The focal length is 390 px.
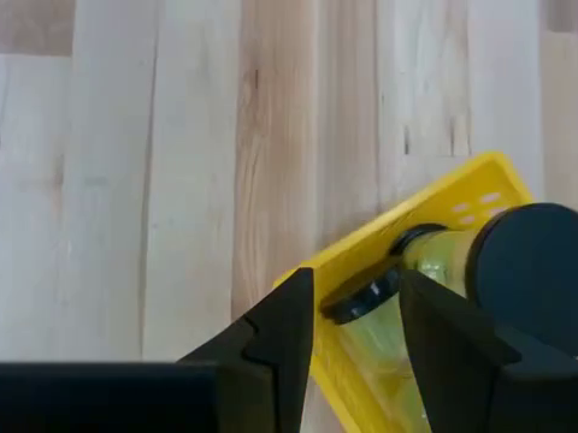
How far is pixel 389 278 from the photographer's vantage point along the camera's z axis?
0.508 ft

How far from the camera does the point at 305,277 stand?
9.9 centimetres

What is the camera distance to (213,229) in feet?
0.685

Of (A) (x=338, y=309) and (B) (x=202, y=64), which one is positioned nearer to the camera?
(A) (x=338, y=309)

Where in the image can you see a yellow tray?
(447,207)

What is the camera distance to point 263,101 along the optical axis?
21.5 cm

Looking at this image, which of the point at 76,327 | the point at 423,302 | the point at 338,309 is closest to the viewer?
the point at 423,302

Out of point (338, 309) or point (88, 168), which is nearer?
point (338, 309)

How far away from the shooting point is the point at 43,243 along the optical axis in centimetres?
20.8

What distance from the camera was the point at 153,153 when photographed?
0.212 m

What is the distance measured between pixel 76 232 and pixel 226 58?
0.121 meters

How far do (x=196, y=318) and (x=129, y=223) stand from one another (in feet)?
0.197

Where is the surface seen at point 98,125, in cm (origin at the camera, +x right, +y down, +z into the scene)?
(-9.9, -4.8, 21.3)

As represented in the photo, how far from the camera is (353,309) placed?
6.14 inches

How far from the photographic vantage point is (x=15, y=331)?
20.3cm

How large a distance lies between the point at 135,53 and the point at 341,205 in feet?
0.451

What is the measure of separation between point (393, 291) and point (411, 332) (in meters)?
0.066

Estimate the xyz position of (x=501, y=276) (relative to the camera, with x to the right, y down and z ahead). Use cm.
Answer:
(6.0, 1.7, 10.6)
